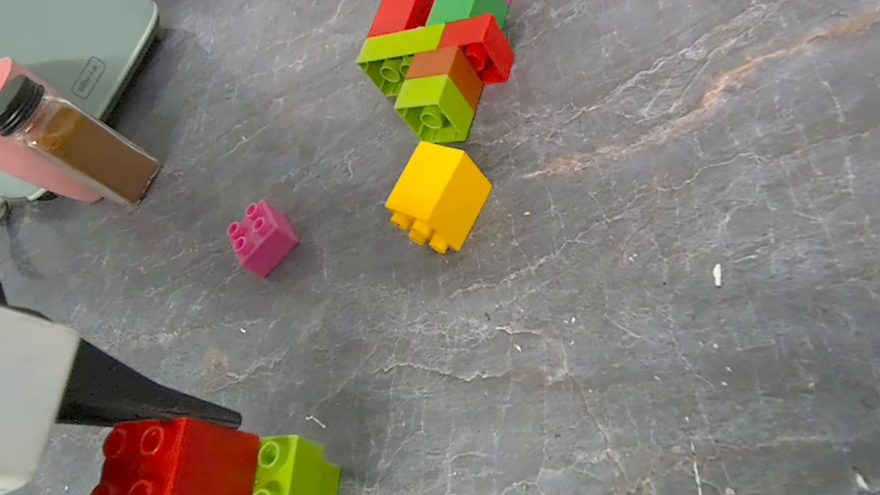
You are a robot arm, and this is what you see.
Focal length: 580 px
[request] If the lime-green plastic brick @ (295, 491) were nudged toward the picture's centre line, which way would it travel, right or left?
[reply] right
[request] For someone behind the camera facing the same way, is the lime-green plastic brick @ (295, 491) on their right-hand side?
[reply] no
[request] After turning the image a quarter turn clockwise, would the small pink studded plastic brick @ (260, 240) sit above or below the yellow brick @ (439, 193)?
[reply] above
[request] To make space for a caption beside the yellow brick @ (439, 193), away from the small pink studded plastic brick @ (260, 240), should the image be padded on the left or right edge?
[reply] right
